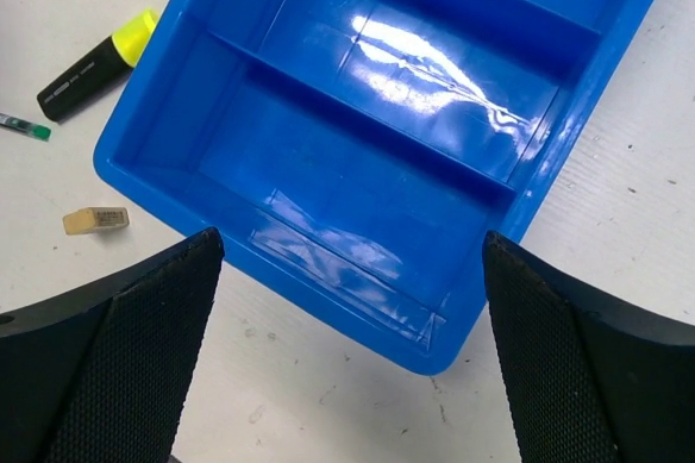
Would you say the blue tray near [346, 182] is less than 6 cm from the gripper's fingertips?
no
